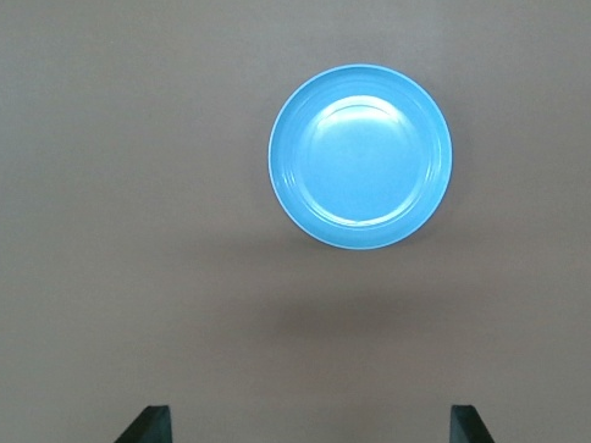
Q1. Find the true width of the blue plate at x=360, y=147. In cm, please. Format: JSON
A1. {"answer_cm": 19.6}

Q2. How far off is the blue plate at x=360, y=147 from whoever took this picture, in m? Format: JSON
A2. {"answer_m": 0.525}

